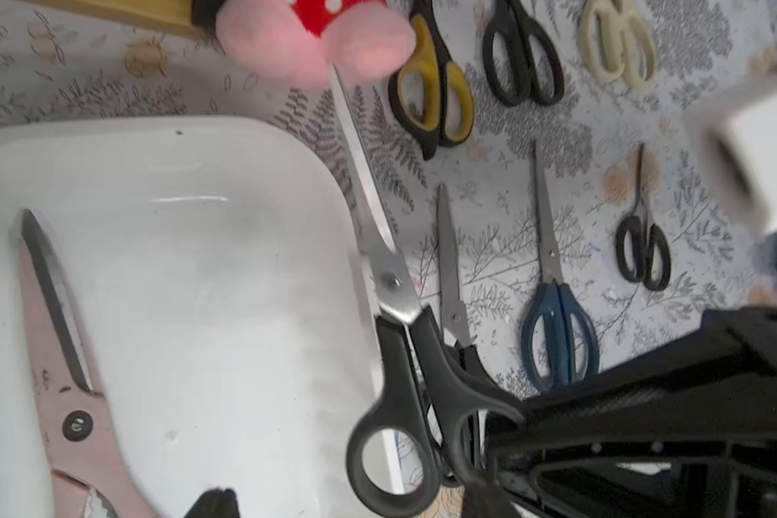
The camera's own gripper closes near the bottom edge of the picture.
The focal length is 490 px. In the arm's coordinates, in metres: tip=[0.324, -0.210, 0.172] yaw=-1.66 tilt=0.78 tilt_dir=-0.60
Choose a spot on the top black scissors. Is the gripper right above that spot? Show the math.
Top black scissors: at (512, 24)
Spot straight below the gripper: (199, 403)
Error right in the picture ≈ 0.213 m
Error up in the picture ≈ 0.242 m
Picture right, in the arm's axes = (cos(yaw), sin(yaw)) = (cos(-1.66), sin(-1.66)) = (-0.089, -0.996)
Picture up, in the arm's axes = (-sin(yaw), cos(yaw)) = (0.996, -0.089)
Move = error right * picture right + error up * picture up = 0.213 * (-0.089, -0.996) + 0.242 * (0.996, -0.089) = (0.222, -0.234) m
New position = tip + move = (0.324, -0.210) + (0.222, -0.234) = (0.546, -0.444) m
Length of the move = sqrt(0.222^2 + (-0.234)^2) = 0.323 m
Lined up (within 0.02 m)? 0.323 >= 0.02, so no
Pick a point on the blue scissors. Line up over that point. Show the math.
Blue scissors: at (555, 309)
Spot straight below the gripper: (199, 403)
Error right in the picture ≈ 0.236 m
Error up in the picture ≈ 0.044 m
Picture right, in the arm's axes = (cos(yaw), sin(yaw)) = (cos(-1.66), sin(-1.66)) = (-0.089, -0.996)
Picture up, in the arm's axes = (-sin(yaw), cos(yaw)) = (0.996, -0.089)
Move = error right * picture right + error up * picture up = 0.236 * (-0.089, -0.996) + 0.044 * (0.996, -0.089) = (0.023, -0.239) m
New position = tip + move = (0.324, -0.210) + (0.023, -0.239) = (0.347, -0.449) m
Length of the move = sqrt(0.023^2 + (-0.239)^2) = 0.240 m
Lined up before the move (within 0.02 m)? 0.240 >= 0.02, so no
